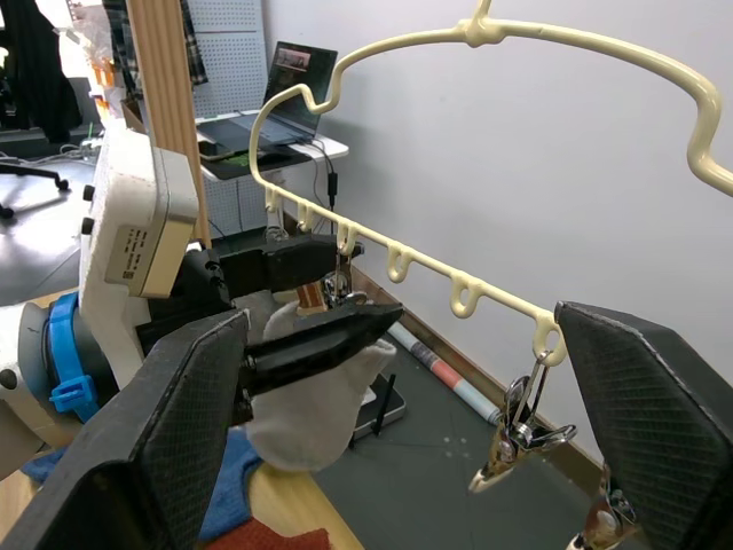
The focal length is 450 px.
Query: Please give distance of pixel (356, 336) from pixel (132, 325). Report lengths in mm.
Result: 83 mm.
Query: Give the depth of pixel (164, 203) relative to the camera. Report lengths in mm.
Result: 125 mm.
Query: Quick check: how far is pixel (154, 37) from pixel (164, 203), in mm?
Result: 366 mm.
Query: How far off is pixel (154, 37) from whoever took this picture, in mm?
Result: 403 mm.
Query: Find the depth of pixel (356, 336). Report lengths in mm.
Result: 184 mm.
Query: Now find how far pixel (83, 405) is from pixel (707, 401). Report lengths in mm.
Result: 178 mm.
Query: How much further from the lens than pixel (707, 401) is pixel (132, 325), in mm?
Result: 85 mm.
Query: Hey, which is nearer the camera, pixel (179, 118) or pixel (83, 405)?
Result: Pixel (83, 405).
